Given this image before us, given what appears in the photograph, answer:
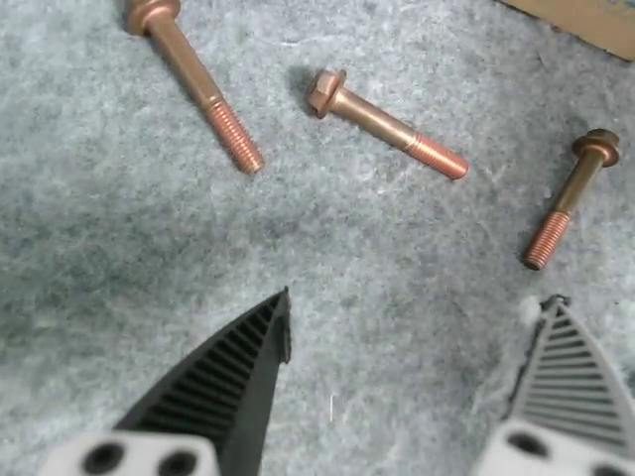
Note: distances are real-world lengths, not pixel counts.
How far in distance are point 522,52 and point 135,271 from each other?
202 millimetres

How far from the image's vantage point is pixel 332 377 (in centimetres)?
16.4

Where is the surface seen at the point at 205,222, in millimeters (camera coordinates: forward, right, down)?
(162, -41, -5)

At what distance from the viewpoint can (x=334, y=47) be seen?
0.190 m

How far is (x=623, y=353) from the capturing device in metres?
0.204

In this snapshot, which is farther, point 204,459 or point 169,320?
point 169,320

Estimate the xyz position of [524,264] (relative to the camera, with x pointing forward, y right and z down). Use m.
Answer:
(0.196, 0.090, 0.012)

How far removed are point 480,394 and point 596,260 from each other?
3.45 inches

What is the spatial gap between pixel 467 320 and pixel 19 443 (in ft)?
0.531

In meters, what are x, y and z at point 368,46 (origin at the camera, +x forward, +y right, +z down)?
(0.195, 0.022, -0.083)

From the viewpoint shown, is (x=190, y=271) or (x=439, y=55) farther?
(x=439, y=55)

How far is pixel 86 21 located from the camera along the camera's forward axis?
6.41 inches

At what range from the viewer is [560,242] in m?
0.204

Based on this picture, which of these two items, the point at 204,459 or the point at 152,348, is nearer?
the point at 204,459

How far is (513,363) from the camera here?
18.6 cm

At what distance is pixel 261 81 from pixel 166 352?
108mm

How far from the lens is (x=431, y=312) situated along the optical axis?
18.0 cm

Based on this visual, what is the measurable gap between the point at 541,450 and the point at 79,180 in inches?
5.94

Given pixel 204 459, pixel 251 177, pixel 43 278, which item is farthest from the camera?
pixel 251 177

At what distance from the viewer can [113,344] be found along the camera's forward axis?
0.146 metres

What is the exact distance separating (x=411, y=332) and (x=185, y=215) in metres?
0.097

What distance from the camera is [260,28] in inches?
7.16

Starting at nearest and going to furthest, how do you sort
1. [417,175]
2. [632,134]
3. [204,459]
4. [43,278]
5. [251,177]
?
[204,459]
[43,278]
[251,177]
[417,175]
[632,134]
